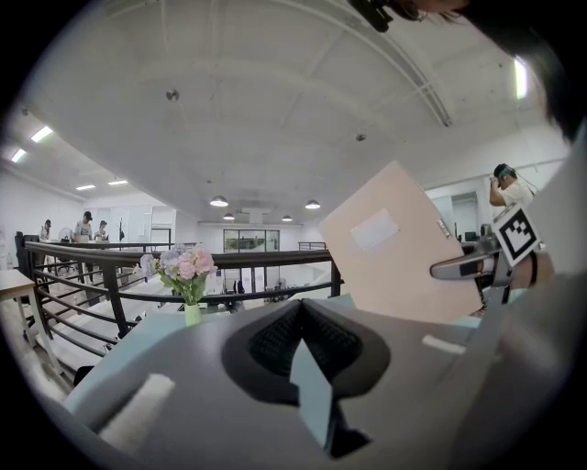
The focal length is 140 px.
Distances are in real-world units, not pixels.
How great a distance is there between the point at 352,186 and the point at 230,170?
4.002 meters

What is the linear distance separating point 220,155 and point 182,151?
3.304ft

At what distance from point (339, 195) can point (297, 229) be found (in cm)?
307.7

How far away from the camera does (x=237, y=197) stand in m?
5.589

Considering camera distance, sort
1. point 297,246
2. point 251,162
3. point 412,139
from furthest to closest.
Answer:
point 297,246 > point 251,162 > point 412,139

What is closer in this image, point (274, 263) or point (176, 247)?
point (176, 247)

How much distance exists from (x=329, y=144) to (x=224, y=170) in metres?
3.195

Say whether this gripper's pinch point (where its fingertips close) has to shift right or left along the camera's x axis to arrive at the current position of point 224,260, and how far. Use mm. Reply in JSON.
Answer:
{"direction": "left", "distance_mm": 354}

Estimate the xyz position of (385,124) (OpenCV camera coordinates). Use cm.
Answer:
(199.0, -242.7, 227.8)

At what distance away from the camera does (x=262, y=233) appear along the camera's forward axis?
690.0 centimetres

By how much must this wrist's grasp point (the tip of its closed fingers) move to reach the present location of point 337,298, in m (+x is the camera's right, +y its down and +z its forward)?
(0.224, 0.313, 0.599)

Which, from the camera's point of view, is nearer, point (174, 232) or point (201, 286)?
point (201, 286)

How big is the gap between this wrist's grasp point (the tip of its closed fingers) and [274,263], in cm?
63.2

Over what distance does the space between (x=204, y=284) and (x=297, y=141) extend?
3697 mm

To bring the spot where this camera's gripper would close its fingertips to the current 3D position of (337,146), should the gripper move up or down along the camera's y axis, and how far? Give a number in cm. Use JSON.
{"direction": "up", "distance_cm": 234.3}

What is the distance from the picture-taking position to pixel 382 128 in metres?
2.433

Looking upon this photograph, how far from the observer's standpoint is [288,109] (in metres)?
2.186

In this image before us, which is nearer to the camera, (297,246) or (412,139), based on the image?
(412,139)

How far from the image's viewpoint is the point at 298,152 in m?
3.511

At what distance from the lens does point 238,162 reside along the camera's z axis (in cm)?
360.5

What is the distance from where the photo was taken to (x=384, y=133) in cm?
255.0

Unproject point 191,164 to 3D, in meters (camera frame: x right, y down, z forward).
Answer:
(-3.055, -1.991, 3.207)

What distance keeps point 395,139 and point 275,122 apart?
2988 mm

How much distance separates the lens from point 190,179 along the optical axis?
3.811m

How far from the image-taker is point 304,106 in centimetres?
210.0

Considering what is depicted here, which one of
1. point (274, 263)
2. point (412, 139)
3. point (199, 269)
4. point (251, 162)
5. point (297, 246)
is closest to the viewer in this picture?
point (199, 269)

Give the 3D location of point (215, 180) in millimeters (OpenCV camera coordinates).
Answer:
(-2820, -1834, 4230)
